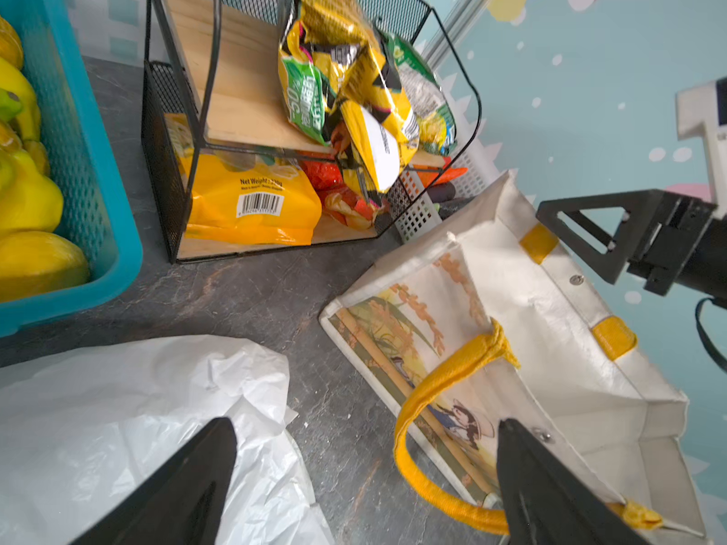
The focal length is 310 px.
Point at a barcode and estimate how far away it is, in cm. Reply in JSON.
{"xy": [253, 203], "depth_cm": 29.3}
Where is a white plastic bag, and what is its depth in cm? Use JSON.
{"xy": [44, 441], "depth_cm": 16.4}
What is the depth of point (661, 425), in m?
0.308
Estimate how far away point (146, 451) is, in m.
0.190
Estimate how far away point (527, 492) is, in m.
0.077
